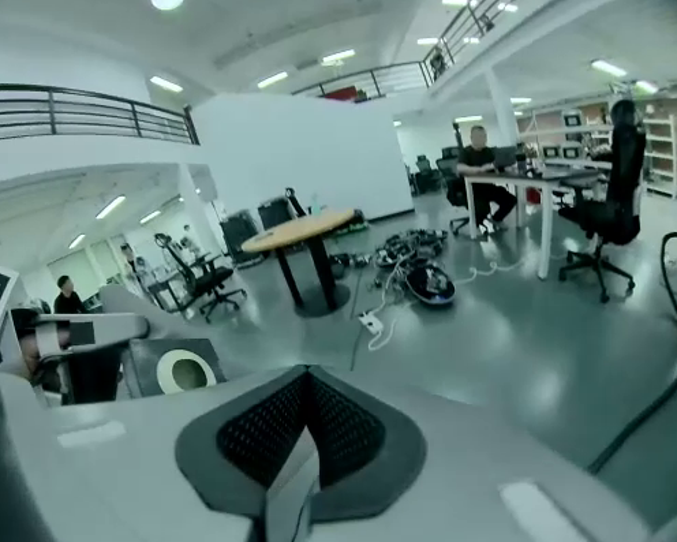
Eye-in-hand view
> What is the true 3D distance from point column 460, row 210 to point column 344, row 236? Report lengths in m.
1.908 m
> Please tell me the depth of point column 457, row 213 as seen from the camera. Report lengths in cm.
285.9 cm
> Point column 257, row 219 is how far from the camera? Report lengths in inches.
136.7 in
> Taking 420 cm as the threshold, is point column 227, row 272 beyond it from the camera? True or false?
false
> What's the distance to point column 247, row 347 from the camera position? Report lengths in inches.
59.2 in
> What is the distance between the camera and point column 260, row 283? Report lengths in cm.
272.4 cm
